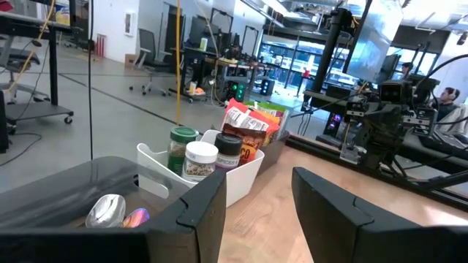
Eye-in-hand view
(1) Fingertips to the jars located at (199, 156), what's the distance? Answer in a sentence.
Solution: The gap between the jaw tips and the jars located at (199, 156) is about 20.9 cm.
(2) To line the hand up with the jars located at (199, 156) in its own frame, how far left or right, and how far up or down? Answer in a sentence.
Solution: To line the gripper up with the jars located at (199, 156) in its own frame, it should move 5.9 cm to the left and 7.9 cm down.
